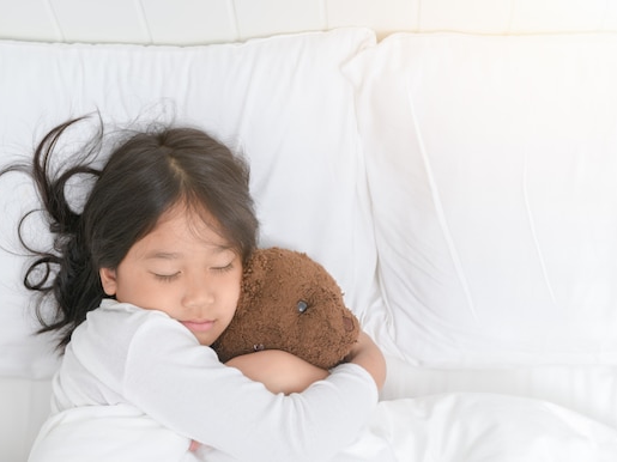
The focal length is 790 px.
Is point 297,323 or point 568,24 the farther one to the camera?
point 568,24

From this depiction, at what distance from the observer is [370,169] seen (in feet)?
3.98

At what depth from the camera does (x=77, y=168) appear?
1.15m

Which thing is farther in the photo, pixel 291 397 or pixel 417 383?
pixel 417 383

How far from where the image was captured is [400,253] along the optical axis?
3.95 feet

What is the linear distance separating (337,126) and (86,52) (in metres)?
0.43

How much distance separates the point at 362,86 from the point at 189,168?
317mm

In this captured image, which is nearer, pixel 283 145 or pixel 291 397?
pixel 291 397

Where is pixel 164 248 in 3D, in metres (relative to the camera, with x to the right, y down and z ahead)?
(-0.18, 0.02, 1.01)

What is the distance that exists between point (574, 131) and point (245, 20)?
1.77 feet

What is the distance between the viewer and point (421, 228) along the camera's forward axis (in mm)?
1171

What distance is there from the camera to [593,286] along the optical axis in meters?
1.14

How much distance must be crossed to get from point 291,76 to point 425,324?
43cm

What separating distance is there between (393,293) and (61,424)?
0.52 m

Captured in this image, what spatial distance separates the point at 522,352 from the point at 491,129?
1.10 feet

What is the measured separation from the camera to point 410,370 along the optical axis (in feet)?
4.03

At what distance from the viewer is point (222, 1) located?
1.23m

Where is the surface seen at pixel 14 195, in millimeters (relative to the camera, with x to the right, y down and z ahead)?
(-442, -53, 1192)

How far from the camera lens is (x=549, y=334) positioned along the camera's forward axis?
3.80 feet

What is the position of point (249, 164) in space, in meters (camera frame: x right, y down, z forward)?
(-0.09, -0.10, 1.20)

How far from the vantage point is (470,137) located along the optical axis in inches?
44.8
